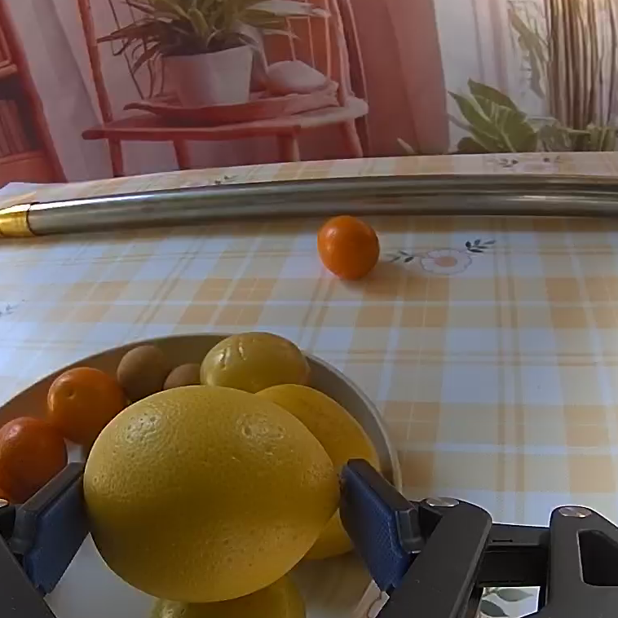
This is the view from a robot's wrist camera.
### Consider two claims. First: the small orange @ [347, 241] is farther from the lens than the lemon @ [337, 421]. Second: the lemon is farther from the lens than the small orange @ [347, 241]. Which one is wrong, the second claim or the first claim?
the second claim

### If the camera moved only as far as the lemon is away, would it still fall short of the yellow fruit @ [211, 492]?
no

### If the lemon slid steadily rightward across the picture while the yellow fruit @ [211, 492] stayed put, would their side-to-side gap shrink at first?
no

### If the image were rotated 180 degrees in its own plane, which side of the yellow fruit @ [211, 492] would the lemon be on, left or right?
left

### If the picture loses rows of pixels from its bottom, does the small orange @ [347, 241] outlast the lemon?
yes

